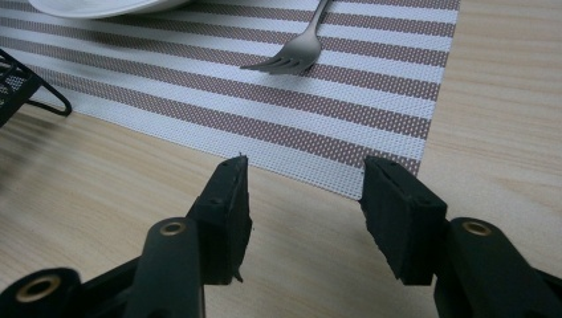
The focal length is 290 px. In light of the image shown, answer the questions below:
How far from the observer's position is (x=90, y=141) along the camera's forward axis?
0.561 ft

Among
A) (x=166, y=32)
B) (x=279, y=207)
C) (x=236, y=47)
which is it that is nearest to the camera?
(x=279, y=207)

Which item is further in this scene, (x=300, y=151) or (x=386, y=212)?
(x=300, y=151)

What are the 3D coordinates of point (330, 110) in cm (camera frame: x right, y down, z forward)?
(2.5, -2.4, 14.7)

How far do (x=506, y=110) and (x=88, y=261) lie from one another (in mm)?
204

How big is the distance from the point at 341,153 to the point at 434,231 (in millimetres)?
69

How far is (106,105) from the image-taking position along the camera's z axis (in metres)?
0.184

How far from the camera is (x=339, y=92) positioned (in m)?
0.151

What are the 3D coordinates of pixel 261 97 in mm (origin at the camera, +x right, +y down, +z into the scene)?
(-10, -34, 160)

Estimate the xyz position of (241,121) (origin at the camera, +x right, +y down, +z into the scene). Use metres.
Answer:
(-0.021, -0.020, 0.155)

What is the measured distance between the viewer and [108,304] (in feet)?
0.192

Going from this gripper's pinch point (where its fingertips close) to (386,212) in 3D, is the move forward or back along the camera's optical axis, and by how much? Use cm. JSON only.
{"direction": "back", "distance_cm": 3.2}

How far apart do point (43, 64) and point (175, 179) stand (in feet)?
0.574

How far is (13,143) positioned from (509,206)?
0.271 meters

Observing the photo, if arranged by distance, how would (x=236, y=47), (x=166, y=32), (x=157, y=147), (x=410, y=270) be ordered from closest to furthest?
1. (x=410, y=270)
2. (x=157, y=147)
3. (x=236, y=47)
4. (x=166, y=32)

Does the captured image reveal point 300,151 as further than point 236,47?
No

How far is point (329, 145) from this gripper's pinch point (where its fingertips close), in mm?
32

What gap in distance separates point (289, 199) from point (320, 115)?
47mm

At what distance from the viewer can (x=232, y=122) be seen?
156 mm

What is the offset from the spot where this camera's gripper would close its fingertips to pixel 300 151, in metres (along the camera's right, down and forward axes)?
(0.001, -0.010, 0.026)

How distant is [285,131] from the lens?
146 millimetres

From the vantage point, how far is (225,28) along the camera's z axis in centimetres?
19.8

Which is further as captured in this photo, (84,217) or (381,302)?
(84,217)

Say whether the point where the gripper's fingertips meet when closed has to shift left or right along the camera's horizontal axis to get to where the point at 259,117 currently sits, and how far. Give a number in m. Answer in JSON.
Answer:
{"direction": "left", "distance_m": 0.020}

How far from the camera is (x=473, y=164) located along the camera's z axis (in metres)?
0.120

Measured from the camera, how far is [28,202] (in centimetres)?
15.8
